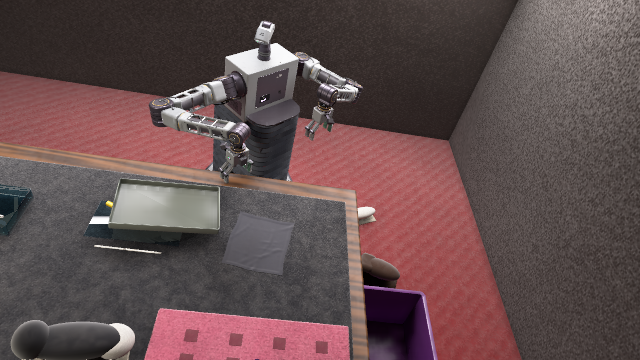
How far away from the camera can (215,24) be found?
10.920ft

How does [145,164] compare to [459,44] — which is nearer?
[145,164]

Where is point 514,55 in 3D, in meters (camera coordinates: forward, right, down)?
(3.144, 1.399, -0.896)

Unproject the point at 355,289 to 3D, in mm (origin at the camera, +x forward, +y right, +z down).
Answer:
(1903, 155, 477)

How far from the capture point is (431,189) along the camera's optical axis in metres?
3.553

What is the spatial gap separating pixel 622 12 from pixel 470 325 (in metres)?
1.903

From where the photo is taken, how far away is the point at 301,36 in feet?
11.130

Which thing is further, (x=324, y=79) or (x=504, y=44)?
(x=504, y=44)

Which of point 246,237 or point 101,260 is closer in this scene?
point 101,260

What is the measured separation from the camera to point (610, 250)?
81.02 inches

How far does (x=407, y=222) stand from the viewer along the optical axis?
10.615 ft

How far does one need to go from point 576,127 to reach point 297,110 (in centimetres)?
153.6

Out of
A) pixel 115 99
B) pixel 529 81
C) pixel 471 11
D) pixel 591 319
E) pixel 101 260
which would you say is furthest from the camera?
pixel 115 99

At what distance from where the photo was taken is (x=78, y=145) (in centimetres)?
317.6

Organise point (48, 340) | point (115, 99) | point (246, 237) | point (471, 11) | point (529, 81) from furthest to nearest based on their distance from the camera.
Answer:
1. point (115, 99)
2. point (471, 11)
3. point (529, 81)
4. point (246, 237)
5. point (48, 340)

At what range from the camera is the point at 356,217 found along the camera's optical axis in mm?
2211

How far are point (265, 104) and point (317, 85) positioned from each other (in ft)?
4.719

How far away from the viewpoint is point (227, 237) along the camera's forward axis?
1.948 metres

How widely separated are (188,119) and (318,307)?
93.8 centimetres

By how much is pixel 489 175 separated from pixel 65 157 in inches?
108.36

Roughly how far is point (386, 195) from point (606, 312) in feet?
5.477

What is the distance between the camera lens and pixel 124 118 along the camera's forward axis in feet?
11.414

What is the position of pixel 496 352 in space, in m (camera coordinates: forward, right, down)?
(2.601, 1.050, 1.027)
